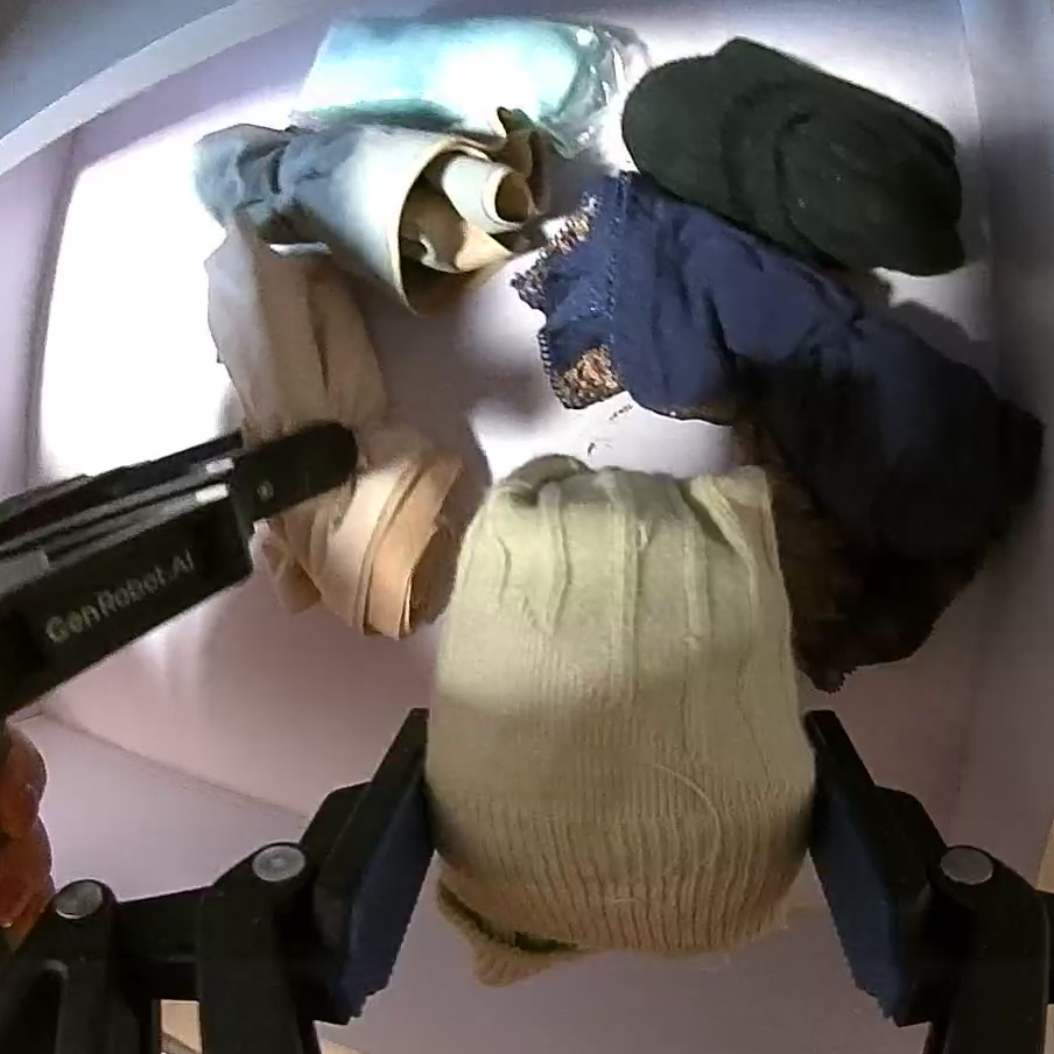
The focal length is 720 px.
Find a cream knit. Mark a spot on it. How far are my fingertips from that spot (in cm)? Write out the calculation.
Where the fingertips would meet: pixel (618, 721), depth ≈ 12.9 cm
Cream knit: pixel (622, 758), depth ≈ 9.3 cm
Forward = object depth - fingertip depth = 9.3 - 12.9 = -3.6 cm
Right of the fingertips ≈ 0.0 cm
Down from the fingertips ≈ -0.5 cm
Straight-line distance = √(forward² + right² + down²) = √((-3.6)² + 0.0² + (-0.5)²) = 3.6 cm
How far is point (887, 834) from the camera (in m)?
0.079
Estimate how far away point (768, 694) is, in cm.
9.9
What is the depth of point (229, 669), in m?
0.280
